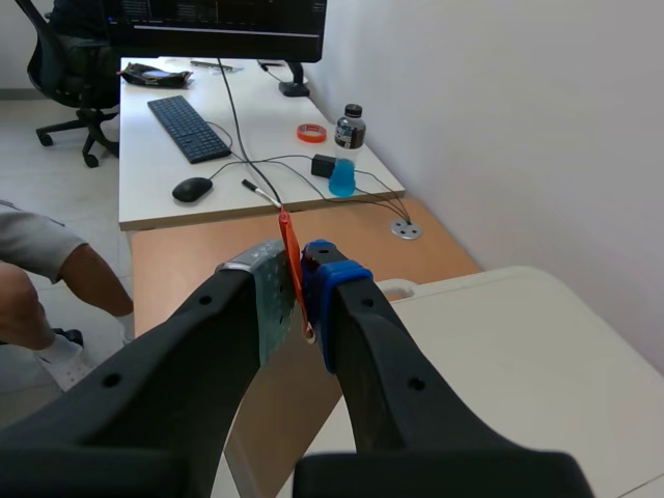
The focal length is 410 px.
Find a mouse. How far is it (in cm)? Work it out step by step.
Pixel: (192, 189)
Edges: (177, 199), (208, 178)
Size in pixels = sqrt((208 - 177)^2 + (199 - 178)^2) = 37 px
Physical size ≈ 8.9 cm
Distance from the camera = focal length * physical size / size in pixels = 410 * 8.9 / 37 = 98.6 cm
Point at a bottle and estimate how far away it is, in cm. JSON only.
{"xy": [351, 129], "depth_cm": 89.1}
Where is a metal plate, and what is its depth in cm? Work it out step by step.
Pixel: (409, 232)
Edges: (390, 226), (420, 234)
Size in pixels = sqrt((420 - 390)^2 + (234 - 226)^2) = 31 px
Physical size ≈ 7.2 cm
Distance from the camera = focal length * physical size / size in pixels = 410 * 7.2 / 31 = 95.2 cm
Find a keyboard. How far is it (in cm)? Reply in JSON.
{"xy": [188, 129], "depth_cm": 112.3}
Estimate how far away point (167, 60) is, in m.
1.516
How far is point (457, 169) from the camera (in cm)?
90.7
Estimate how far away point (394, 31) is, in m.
1.038
